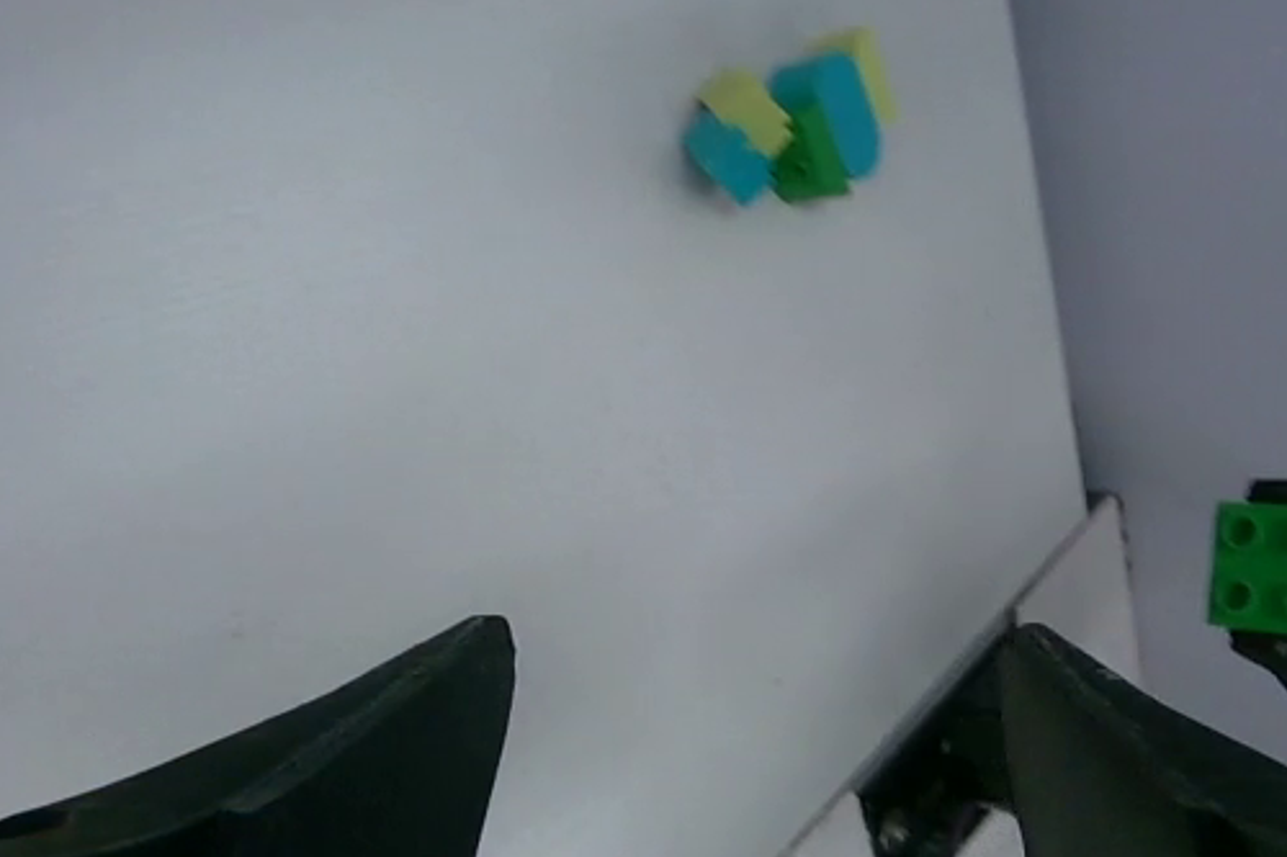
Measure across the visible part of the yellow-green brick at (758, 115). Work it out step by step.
True span: about 4.5 cm
Edge pixels: (714, 77), (788, 140)
Span in the image = sqrt((788 - 714)^2 + (140 - 77)^2) = 97 px
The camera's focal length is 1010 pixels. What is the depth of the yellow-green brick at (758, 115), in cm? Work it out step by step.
Depth = focal length * true span / span in the image = 1010 * 4.5 / 97 = 46.9 cm
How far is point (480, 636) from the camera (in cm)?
13.6
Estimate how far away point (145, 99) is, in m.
0.29
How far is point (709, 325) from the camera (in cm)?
47.5
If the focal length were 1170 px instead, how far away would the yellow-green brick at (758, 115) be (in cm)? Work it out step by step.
Depth = focal length * true span / span in the image = 1170 * 4.5 / 97 = 54.3 cm
